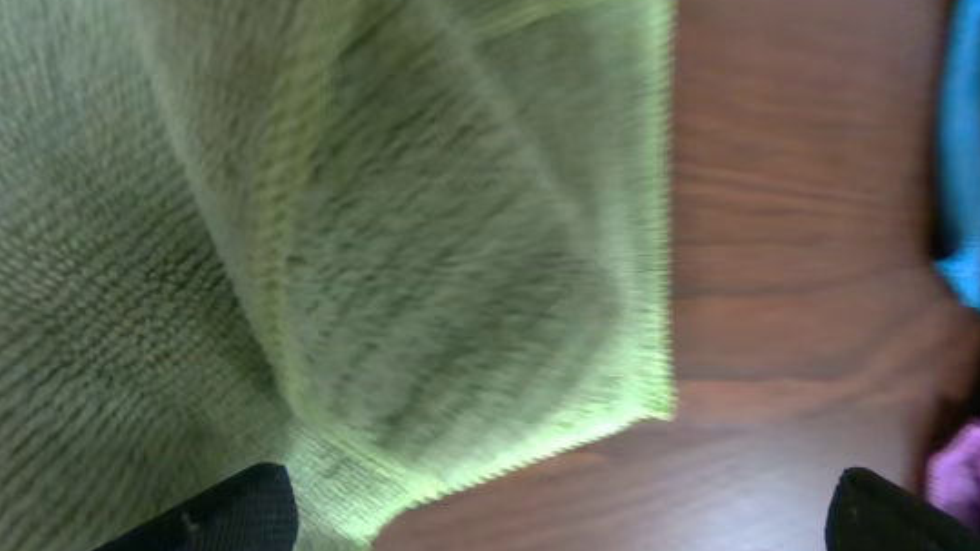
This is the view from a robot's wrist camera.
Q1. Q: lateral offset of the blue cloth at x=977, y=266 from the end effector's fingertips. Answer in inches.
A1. Right: 8 inches

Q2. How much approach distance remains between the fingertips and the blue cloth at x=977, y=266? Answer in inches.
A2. 7 inches

